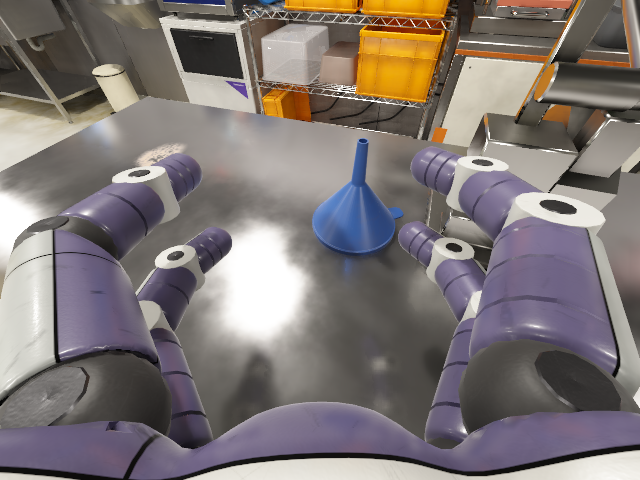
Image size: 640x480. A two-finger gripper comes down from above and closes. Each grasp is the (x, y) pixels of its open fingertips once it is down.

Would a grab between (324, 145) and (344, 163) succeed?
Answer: No

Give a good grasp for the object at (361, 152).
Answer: [[332, 178], [384, 158]]

